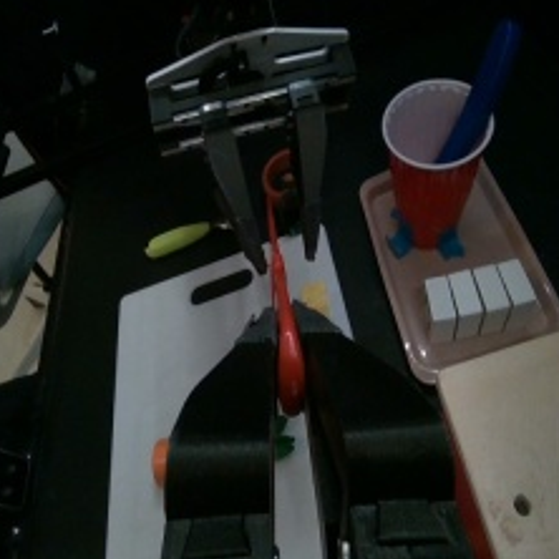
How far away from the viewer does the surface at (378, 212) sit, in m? 0.492 m, roughly.
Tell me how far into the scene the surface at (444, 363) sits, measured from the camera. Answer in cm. Approximately 38.6 cm.
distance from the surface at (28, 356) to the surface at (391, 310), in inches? About 65.3 in.
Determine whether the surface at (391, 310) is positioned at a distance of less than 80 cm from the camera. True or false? true
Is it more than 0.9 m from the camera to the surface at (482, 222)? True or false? false
